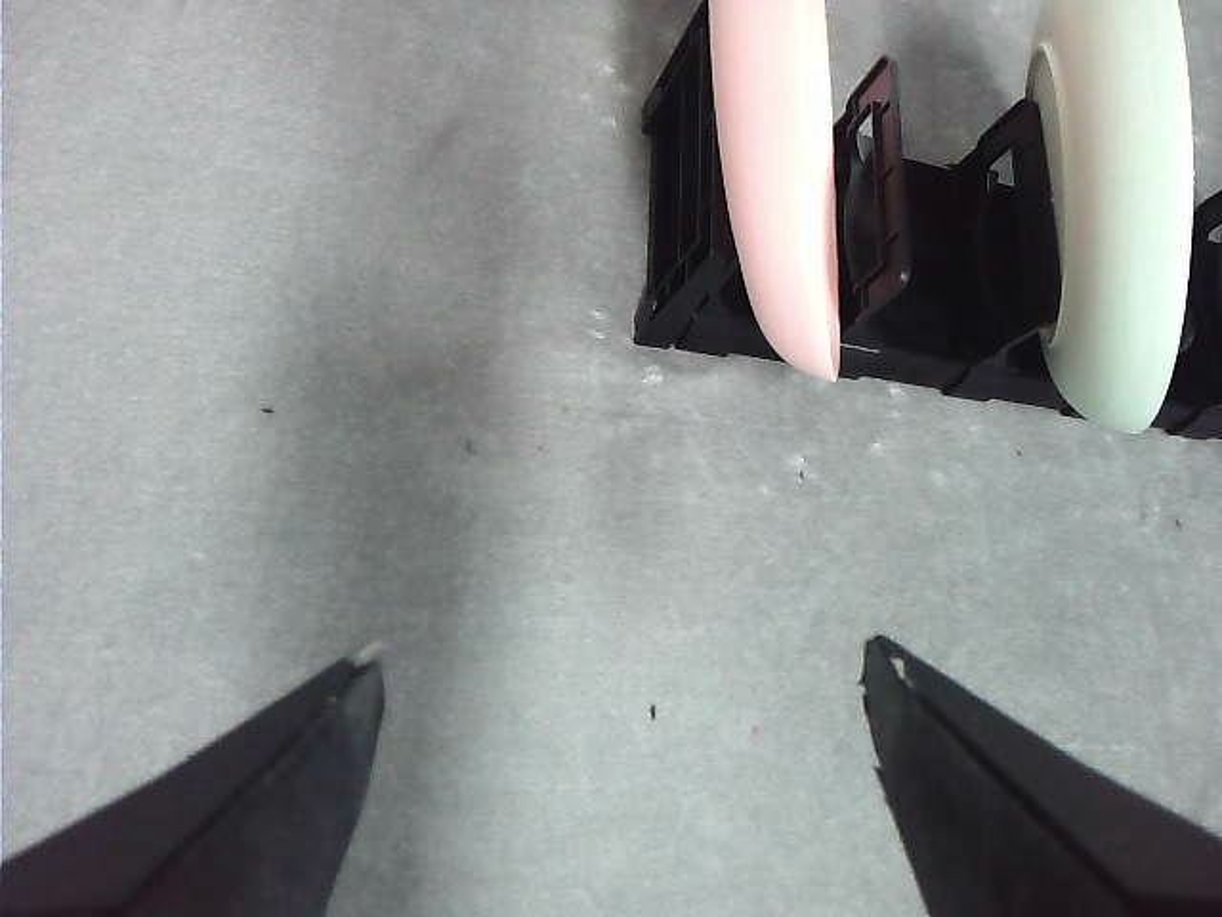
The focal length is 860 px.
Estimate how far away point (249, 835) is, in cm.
8.8
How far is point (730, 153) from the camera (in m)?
0.262
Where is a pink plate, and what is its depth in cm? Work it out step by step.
Location: (774, 180)
Opposite edges: (727, 193), (835, 187)
Span in the image = sqrt((835 - 727)**2 + (193 - 187)**2) = 108 px
Actual span ~ 3.2 cm
Depth = focal length * actual span / span in the image = 860 * 3.2 / 108 = 25.5 cm
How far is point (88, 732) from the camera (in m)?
0.271
